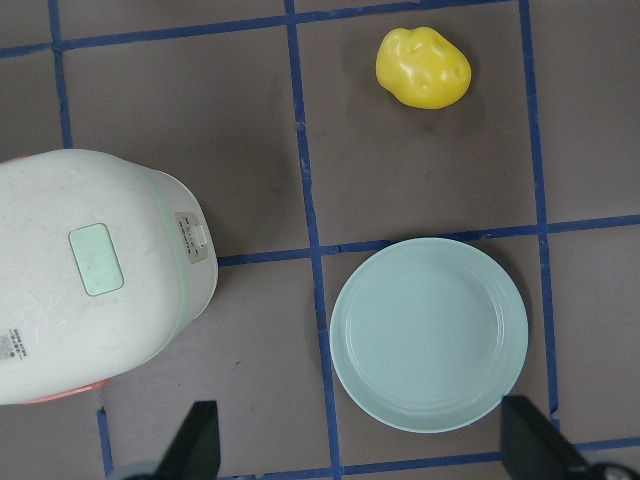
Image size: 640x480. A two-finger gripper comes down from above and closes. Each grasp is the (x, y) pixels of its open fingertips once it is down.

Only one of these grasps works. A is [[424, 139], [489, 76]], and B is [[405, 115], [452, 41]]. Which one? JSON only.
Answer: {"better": "B", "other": "slips"}

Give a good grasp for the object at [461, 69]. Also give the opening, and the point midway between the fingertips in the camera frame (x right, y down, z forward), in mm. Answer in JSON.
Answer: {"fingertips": [[392, 108], [446, 36]], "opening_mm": 88, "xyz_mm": [93, -163, 460]}

